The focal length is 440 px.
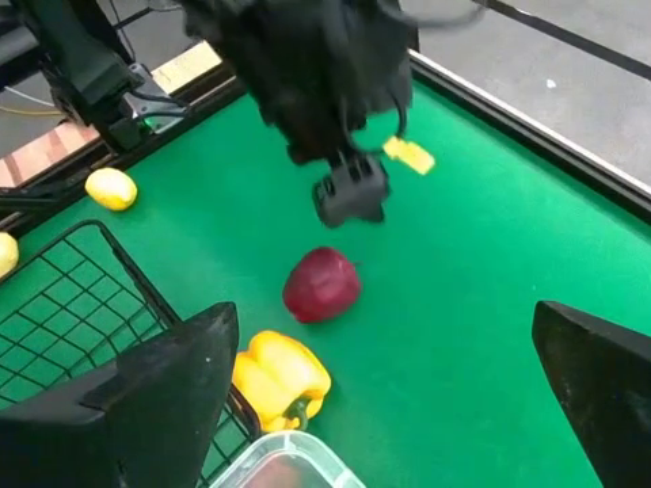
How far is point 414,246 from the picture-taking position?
1.574ft

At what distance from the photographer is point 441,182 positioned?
1.697ft

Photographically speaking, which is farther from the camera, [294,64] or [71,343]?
[71,343]

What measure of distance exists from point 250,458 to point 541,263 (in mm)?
337

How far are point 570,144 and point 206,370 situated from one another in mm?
528

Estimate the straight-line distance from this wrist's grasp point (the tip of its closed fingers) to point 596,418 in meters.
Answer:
0.047

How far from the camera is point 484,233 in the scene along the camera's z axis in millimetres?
469

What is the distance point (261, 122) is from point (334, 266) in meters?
0.308

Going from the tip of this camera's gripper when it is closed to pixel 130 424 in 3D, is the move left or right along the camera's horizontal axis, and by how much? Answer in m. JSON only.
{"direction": "left", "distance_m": 0.045}

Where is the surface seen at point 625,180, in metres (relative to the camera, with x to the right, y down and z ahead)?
(0.324, -0.068, 0.453)

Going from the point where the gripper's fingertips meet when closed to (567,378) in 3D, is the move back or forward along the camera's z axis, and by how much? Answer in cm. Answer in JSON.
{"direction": "back", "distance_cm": 1.8}

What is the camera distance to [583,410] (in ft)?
0.280

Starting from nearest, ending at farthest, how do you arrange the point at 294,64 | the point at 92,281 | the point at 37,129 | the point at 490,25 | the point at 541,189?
the point at 294,64, the point at 541,189, the point at 92,281, the point at 490,25, the point at 37,129

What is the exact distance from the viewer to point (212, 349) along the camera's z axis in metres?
0.091

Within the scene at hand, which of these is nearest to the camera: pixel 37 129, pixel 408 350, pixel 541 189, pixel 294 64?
pixel 294 64

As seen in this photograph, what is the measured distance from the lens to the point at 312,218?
0.529 meters

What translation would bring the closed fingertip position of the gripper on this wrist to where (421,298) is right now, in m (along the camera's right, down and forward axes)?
(0.081, 0.037, 0.337)

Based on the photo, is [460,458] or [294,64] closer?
[294,64]

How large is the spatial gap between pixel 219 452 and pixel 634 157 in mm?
1608

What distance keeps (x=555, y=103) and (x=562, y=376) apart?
6.027 ft

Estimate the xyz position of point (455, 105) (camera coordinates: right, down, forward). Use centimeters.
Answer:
(17.4, -18.6, 58.0)

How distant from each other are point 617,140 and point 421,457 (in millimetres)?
1559

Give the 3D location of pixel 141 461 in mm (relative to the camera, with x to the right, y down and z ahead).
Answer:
(-28, 33, 68)

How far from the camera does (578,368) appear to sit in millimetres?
87

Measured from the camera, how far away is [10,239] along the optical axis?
56.6cm

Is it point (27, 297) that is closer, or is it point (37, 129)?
point (27, 297)

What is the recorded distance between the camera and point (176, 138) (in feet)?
2.166
